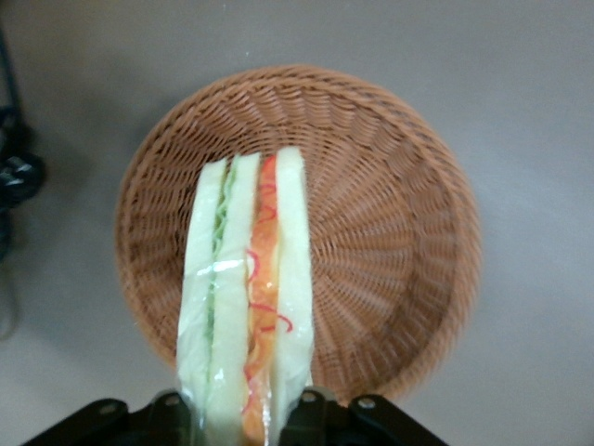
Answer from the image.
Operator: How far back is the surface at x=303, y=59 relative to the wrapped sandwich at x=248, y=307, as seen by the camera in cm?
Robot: around 18.4 cm
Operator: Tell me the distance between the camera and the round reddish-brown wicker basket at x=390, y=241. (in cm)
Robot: around 31.3 cm
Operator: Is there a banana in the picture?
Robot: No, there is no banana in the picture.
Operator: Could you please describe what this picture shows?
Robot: A black gripper is holding a sandwich in clear wrapping over a round brown woven basket on a plain grey surface.
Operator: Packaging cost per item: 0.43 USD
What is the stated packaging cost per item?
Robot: The stated packaging cost is 0.43 USD per item.
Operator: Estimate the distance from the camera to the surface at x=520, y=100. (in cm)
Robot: around 28.9 cm
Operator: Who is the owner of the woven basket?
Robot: The photo cannot tell.
